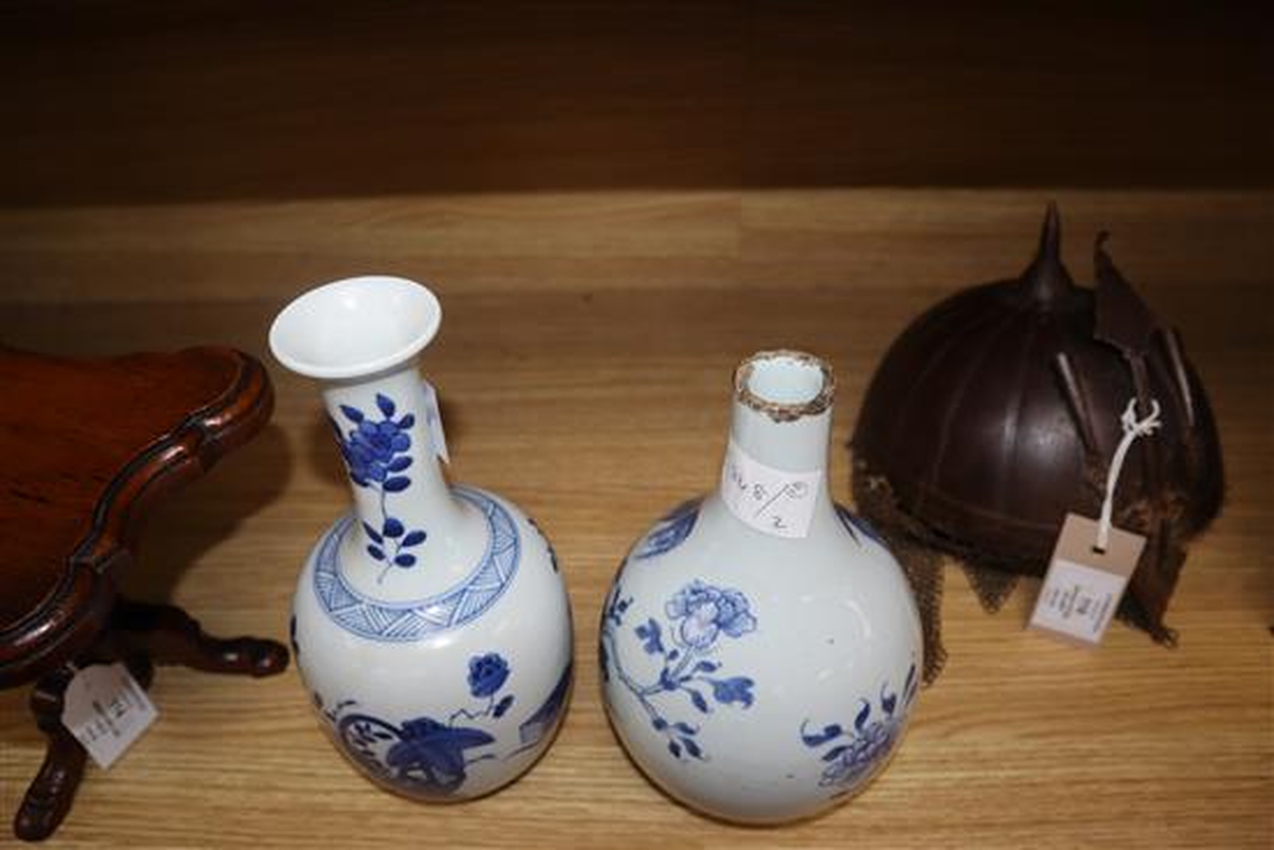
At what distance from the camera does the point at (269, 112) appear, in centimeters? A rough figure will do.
111 centimeters.

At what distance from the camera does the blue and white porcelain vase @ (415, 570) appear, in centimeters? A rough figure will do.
74 centimeters.

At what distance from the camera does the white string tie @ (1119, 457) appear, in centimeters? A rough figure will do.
83 centimeters.

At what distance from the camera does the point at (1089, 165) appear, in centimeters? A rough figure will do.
112 centimeters.

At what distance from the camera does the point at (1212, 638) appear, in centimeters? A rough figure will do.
89 centimeters.

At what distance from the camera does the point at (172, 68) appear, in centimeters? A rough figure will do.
108 centimeters.

